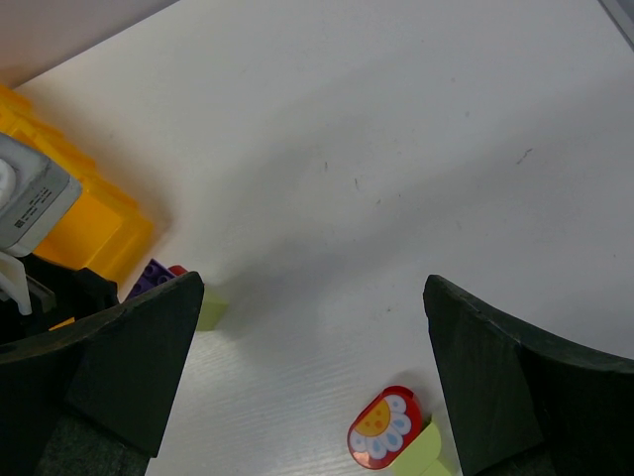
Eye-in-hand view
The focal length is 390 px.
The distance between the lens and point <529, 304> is 31.5 centimetres.
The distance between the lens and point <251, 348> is 36.5 centimetres.
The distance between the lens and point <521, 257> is 32.5 centimetres.
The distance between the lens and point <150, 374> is 11.0 centimetres.
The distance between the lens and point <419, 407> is 29.8 centimetres.
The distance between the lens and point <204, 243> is 40.2 centimetres.
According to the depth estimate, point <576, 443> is 6.2 centimetres from the camera.
